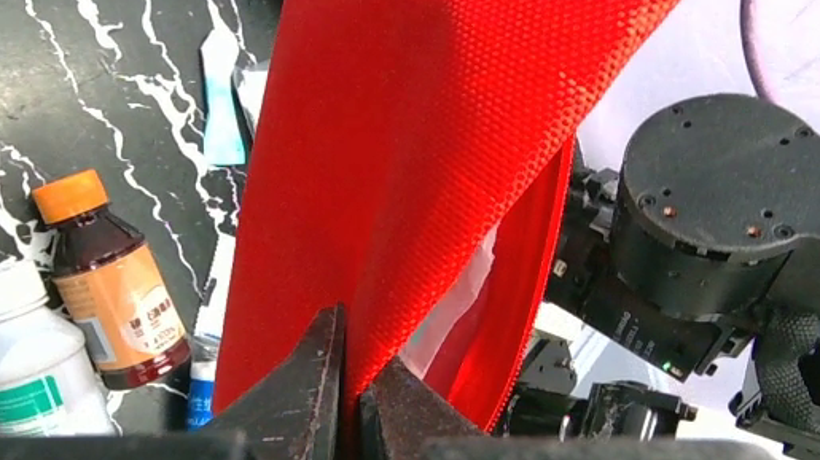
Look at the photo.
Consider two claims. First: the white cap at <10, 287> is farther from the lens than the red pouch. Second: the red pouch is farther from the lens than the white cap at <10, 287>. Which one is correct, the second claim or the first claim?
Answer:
the first claim
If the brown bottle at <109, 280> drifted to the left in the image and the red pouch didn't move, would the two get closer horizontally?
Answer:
no
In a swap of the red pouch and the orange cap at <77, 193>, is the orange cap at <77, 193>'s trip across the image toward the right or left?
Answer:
right
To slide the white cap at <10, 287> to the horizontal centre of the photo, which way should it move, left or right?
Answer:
right
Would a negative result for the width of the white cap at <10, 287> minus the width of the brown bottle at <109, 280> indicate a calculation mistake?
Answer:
no
